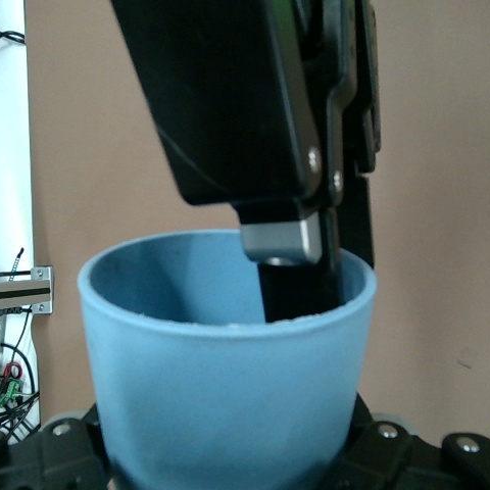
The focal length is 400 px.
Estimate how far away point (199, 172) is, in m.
0.090
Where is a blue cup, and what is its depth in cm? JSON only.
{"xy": [218, 398], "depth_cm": 8.1}
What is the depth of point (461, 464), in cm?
9.5
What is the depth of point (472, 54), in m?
0.531
